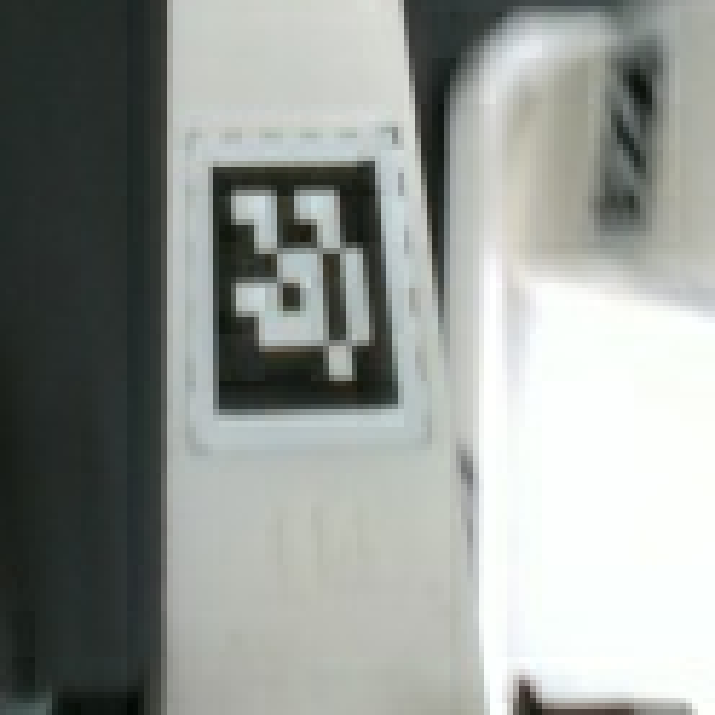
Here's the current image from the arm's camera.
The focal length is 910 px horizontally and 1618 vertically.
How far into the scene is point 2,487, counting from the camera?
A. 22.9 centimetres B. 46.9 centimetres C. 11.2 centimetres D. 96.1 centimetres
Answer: A
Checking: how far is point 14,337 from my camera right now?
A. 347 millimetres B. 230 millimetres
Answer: B
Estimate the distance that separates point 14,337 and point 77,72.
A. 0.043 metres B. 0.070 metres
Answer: A
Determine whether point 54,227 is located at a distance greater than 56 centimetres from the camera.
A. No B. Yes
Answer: A
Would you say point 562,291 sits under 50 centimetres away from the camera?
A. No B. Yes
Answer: B
